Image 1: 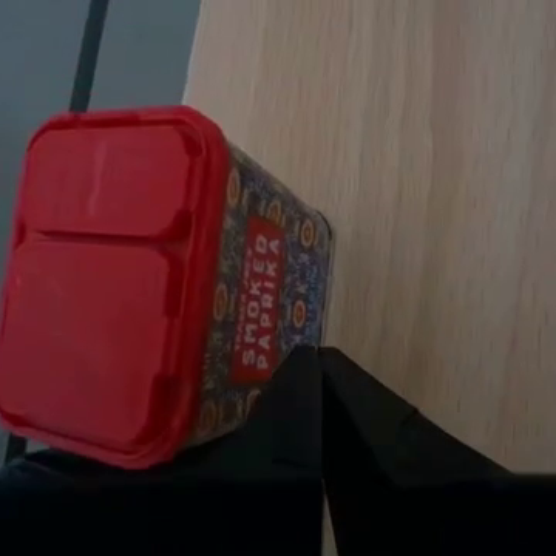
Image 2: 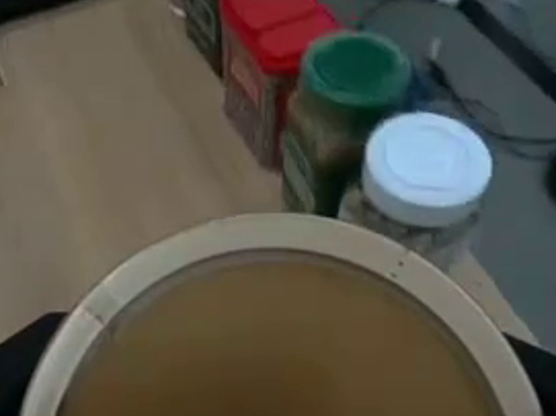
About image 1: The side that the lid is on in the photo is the left.
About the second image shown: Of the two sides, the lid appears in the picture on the right.
